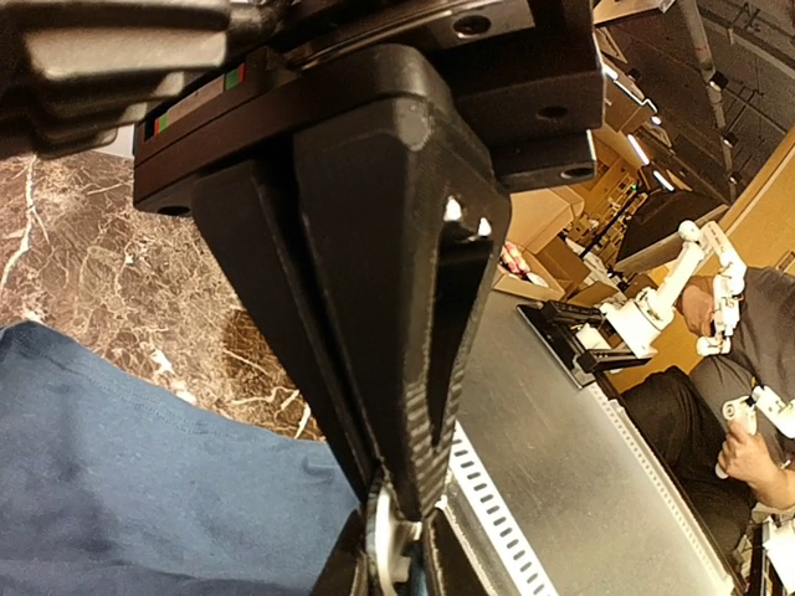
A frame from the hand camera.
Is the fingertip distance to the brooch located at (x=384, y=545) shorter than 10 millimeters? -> no
